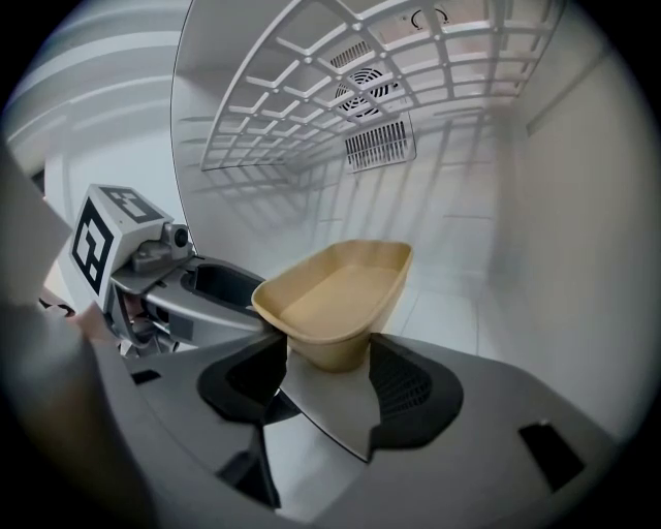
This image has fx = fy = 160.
### depth of point (428, 198)
In m, please. A rough figure will do.
0.17 m

### What's the z-distance of point (314, 117) from the camera (m)? A rough figure will do.
0.13 m

### What's the straight distance from point (428, 198) over to point (300, 163) (m)? A rough figure will do.
0.24 m

### Which has the larger depth value, point (378, 132) or point (252, 242)?
Point (252, 242)

### Tell me how far into the scene point (300, 163) sits, measured from the camera. In m, please. A rough figure will do.
0.27 m

